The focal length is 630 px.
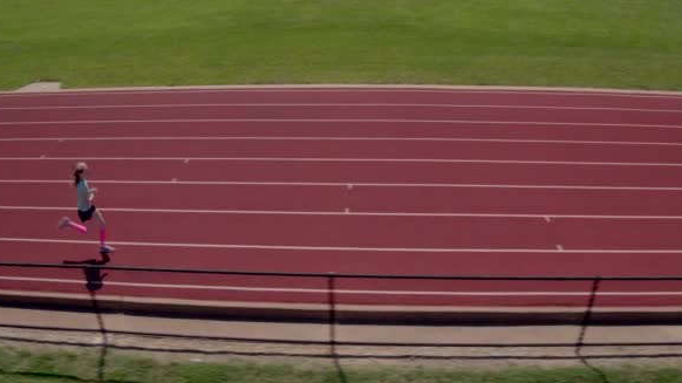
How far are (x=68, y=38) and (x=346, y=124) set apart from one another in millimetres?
13467

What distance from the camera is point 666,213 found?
451 inches

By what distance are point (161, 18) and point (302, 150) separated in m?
14.2

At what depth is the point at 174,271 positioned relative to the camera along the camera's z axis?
24.6ft

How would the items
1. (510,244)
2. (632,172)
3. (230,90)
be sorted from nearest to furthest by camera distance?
1. (510,244)
2. (632,172)
3. (230,90)

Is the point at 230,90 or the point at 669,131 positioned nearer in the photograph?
the point at 669,131

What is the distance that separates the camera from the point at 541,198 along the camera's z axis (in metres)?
11.9

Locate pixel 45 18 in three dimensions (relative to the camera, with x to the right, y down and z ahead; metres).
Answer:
(-12.14, -7.12, 25.88)

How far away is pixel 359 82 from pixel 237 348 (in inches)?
451

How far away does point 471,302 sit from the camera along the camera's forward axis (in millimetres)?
8927

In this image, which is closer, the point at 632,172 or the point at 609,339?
the point at 609,339

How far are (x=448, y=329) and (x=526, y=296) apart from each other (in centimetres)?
139

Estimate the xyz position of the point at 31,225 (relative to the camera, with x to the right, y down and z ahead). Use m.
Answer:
(-5.56, 0.61, 11.32)

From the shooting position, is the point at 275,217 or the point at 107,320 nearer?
the point at 107,320

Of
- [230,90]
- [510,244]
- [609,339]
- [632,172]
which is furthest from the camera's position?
[230,90]

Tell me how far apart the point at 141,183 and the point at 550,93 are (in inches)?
429

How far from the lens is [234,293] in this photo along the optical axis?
923cm

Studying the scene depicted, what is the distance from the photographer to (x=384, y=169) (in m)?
13.1

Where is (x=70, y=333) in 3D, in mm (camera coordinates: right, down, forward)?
(-3607, 1893, 8425)

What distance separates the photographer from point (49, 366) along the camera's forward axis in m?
7.63

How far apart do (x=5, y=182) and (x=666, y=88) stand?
16787 millimetres

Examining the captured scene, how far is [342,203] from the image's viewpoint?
38.6 feet

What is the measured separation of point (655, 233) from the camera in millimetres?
10862
